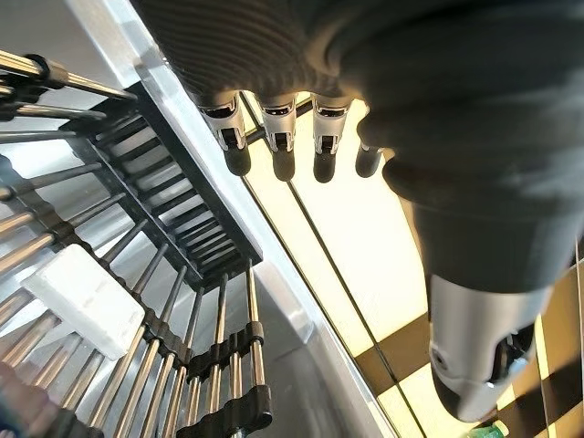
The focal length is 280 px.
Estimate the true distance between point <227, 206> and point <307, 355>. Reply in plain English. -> About 27.5 cm, straight-line.
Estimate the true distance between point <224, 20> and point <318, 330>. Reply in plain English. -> About 47.8 cm, straight-line.
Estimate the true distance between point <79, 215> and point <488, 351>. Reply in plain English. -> About 25.6 cm, straight-line.
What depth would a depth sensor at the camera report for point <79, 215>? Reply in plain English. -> The camera is 21.2 cm from point <79, 215>.
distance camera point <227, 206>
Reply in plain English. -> Maybe 33.7 cm.
